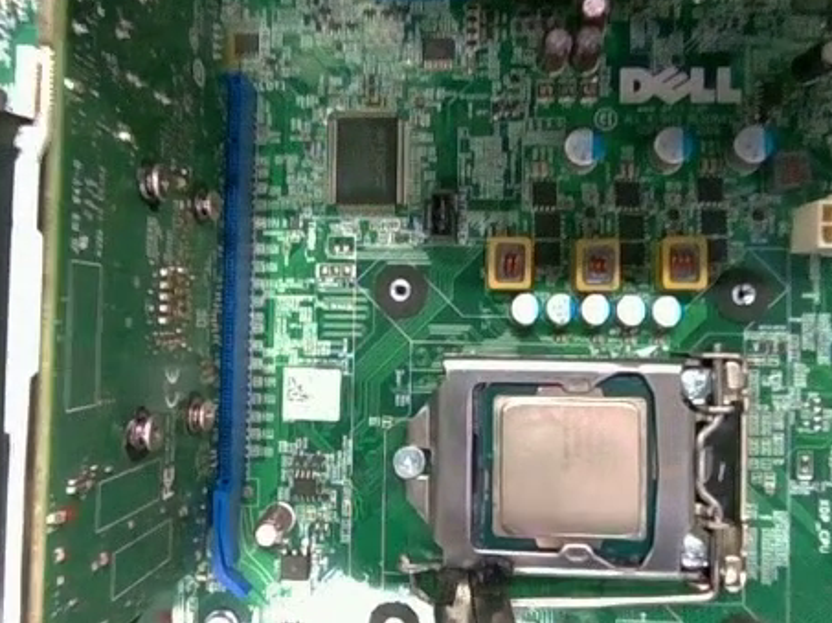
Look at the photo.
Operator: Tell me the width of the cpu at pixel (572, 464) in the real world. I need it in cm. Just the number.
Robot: 3.2
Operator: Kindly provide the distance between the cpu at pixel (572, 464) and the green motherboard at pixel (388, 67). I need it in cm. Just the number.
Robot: 9.7
